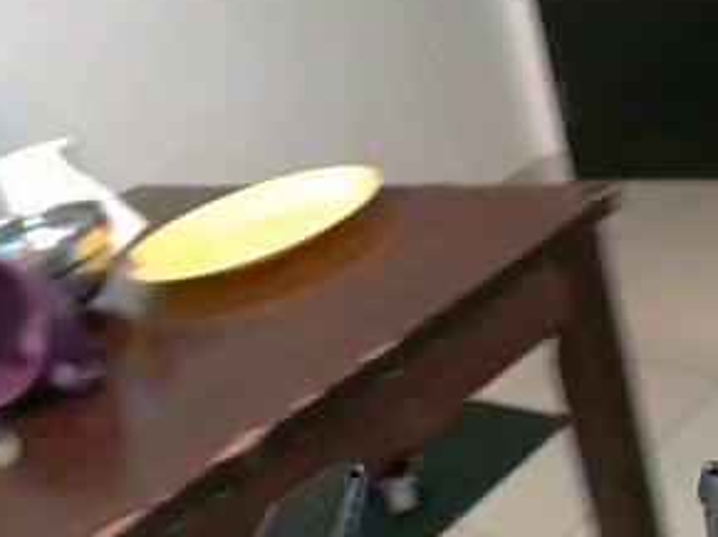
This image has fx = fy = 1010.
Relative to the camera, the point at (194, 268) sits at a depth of 70.3cm.
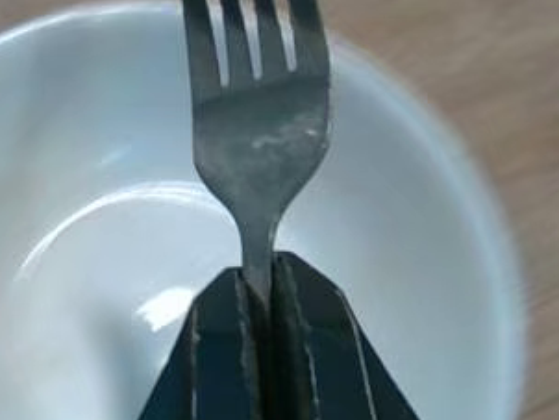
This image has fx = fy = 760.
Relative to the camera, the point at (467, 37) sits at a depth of 27.2cm.
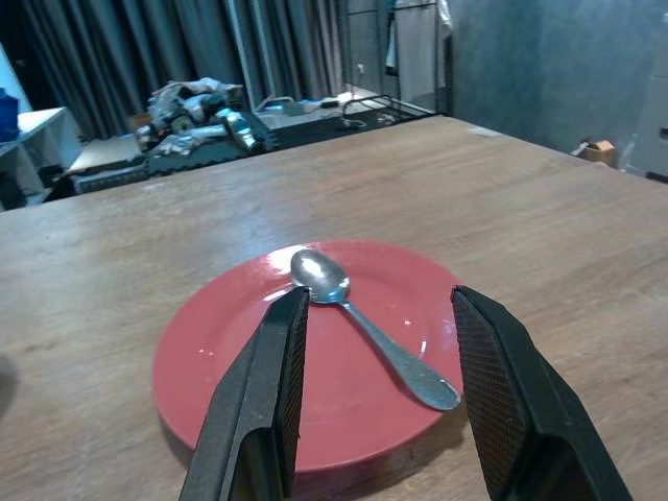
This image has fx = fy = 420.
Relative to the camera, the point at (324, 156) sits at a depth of 62.9cm.
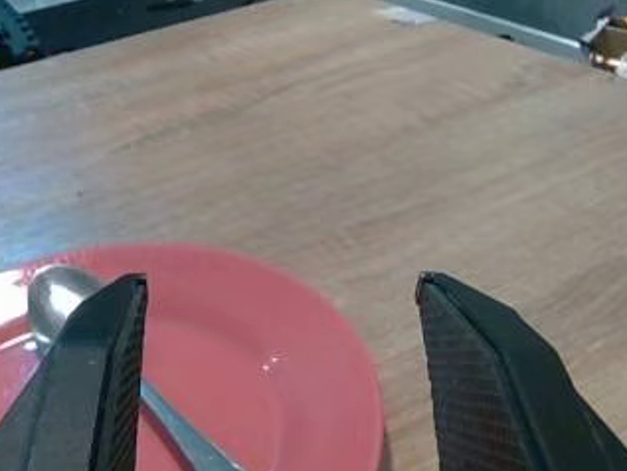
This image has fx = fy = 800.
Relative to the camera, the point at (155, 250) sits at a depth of 33.0cm.
